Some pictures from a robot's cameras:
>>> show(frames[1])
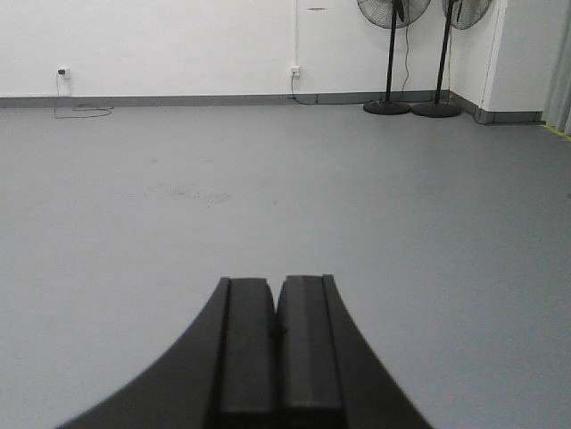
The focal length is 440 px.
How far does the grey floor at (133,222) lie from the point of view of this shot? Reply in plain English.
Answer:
The distance from the camera to the grey floor at (133,222) is 2.00 metres.
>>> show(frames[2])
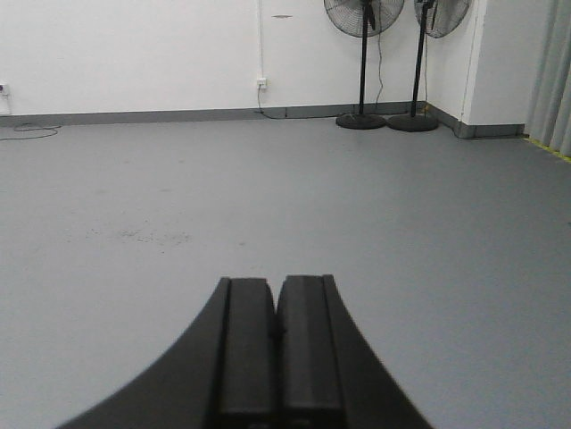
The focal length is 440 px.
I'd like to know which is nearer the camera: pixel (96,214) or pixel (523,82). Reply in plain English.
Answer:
Of pixel (96,214) and pixel (523,82), nearest the camera position is pixel (96,214).
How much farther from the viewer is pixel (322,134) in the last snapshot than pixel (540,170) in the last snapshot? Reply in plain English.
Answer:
Pixel (322,134) in the last snapshot sits deeper in the scene than pixel (540,170) in the last snapshot, by 0.71 metres.
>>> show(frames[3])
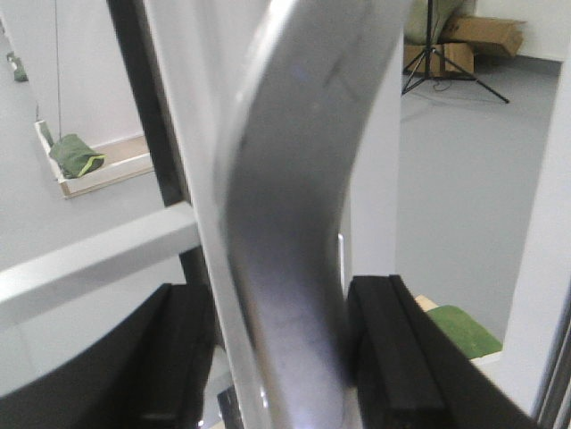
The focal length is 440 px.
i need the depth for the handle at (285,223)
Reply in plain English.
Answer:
The estimated depth of the handle at (285,223) from the camera is 0.08 metres.
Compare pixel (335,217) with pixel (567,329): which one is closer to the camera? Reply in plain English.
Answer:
Of pixel (335,217) and pixel (567,329), the shallower in depth is pixel (335,217).
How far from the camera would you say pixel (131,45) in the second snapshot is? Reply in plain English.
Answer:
The camera sees pixel (131,45) in the second snapshot at a depth of 3.36 metres.
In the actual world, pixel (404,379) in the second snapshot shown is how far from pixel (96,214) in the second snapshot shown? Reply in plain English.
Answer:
The distance of pixel (404,379) in the second snapshot shown from pixel (96,214) in the second snapshot shown is about 1.59 metres.
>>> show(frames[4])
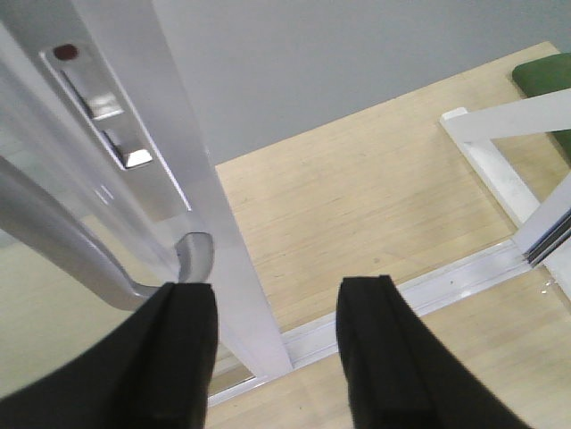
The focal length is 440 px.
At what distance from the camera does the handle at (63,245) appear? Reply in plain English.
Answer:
The estimated depth of the handle at (63,245) from the camera is 0.21 metres.
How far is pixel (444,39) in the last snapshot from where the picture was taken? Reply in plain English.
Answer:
Pixel (444,39) in the last snapshot has a depth from the camera of 1.44 metres.
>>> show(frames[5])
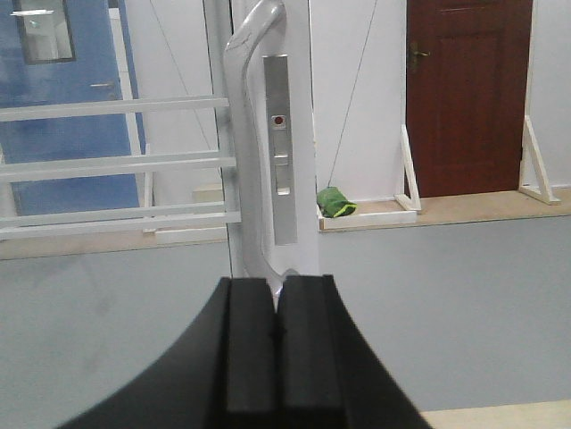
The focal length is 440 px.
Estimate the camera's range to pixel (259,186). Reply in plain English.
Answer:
The distance between the lens and pixel (259,186) is 0.43 metres.
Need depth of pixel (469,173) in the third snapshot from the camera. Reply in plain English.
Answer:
Judging by eye, pixel (469,173) in the third snapshot is 2.07 metres from the camera.
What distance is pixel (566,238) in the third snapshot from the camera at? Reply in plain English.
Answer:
Looking through the camera, pixel (566,238) in the third snapshot is about 0.37 metres away.
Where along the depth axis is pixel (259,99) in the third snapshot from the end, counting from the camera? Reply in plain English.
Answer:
The camera's distance to pixel (259,99) in the third snapshot from the end comes out to 0.07 metres.
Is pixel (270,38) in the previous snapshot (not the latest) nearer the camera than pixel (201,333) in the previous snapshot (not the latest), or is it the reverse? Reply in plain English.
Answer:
Checking pixel (270,38) in the previous snapshot (not the latest) against pixel (201,333) in the previous snapshot (not the latest), the one with less depth is pixel (201,333) in the previous snapshot (not the latest).
